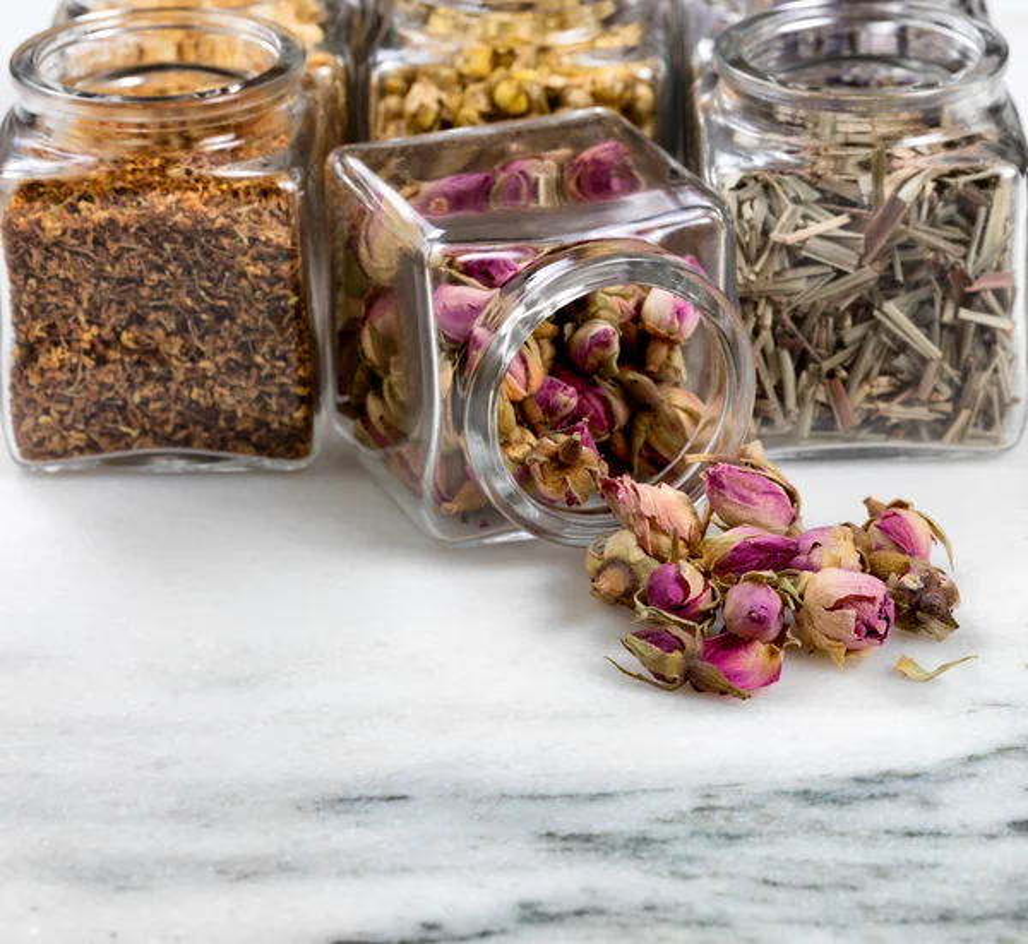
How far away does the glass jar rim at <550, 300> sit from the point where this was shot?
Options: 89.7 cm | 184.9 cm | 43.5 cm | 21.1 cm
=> 43.5 cm
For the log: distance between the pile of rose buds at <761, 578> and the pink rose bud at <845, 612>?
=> 1.3 cm.
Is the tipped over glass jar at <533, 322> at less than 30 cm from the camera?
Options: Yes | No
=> No
